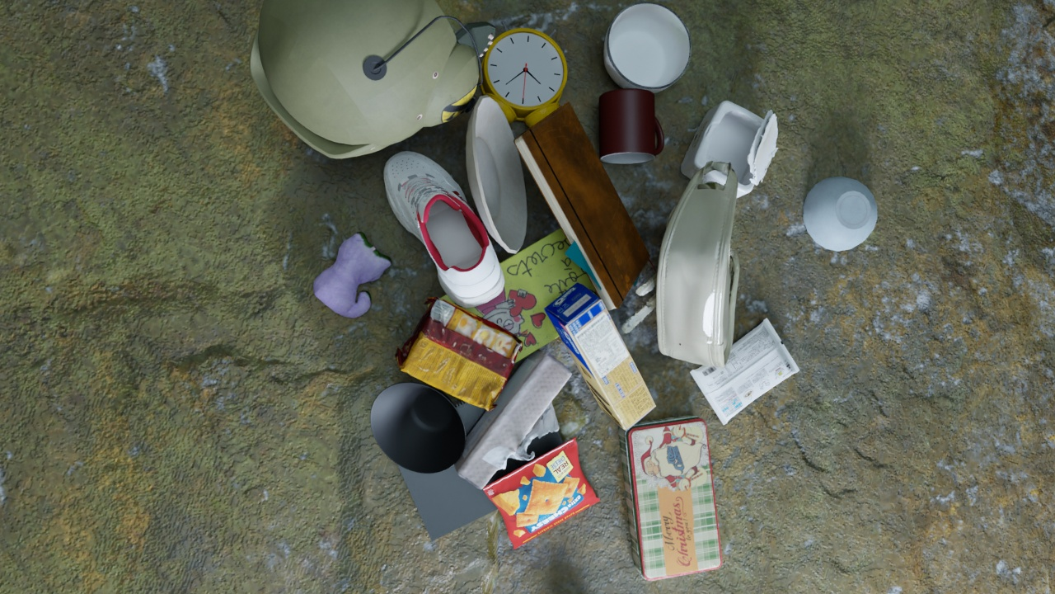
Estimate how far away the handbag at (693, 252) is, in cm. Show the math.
Edge pixels: (711, 161), (691, 362)
Actual span ≈ 25.5 cm
Span in pixels = √((711 - 691)² + (362 - 161)²) = 202 px
Focal length ≈ 760 px
Depth = focal length · actual span / span in pixels = 760 · 25.5 / 202 = 95.9 cm
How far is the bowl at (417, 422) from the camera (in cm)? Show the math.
Edge pixels: (371, 428), (464, 428)
Actual span ≈ 11.5 cm
Span in pixels = 464 - 371 = 93 px
Depth = focal length · actual span / span in pixels = 760 · 11.5 / 93 = 94.0 cm
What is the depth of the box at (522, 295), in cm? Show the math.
Edge pixels: (471, 314), (559, 229)
Actual span ≈ 15.6 cm
Span in pixels = √((559 - 471)² + (314 - 229)²) = 122 px
Depth = focal length · actual span / span in pixels = 760 · 15.6 / 122 = 97.2 cm
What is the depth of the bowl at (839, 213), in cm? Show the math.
Edge pixels: (802, 213), (877, 213)
Actual span ≈ 10.5 cm
Span in pixels = 877 - 802 = 75 px
Depth = focal length · actual span / span in pixels = 760 · 10.5 / 75 = 106.4 cm
